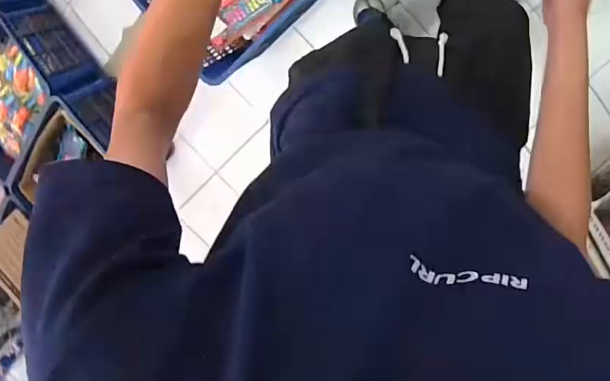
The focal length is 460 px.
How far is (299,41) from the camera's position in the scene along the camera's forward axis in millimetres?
1387

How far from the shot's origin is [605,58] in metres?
1.166

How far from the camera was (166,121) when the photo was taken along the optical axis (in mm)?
384

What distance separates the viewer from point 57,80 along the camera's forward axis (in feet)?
4.470

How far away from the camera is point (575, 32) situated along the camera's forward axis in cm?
37.9

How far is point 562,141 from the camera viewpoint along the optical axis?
38.4cm

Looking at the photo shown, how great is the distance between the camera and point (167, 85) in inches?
14.52

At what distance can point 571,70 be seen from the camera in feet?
1.247

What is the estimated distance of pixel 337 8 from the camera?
1364 mm
